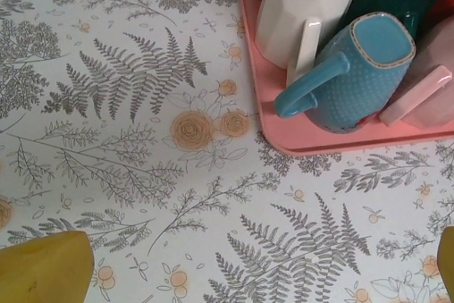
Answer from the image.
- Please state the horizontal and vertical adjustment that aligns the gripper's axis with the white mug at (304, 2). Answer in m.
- It's 0.036 m right and 0.032 m up.
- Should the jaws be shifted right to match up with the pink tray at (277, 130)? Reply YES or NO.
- YES
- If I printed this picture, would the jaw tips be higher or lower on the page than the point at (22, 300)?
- The jaw tips are higher in the picture.
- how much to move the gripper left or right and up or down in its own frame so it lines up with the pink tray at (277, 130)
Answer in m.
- You'd move 0.016 m right and 0.088 m down.
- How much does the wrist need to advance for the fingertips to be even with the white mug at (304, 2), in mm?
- Close to 230 mm.
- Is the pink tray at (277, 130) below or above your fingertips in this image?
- The pink tray at (277, 130) appears above the fingertips in the image.
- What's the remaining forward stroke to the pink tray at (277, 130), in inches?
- Still 9.1 in.
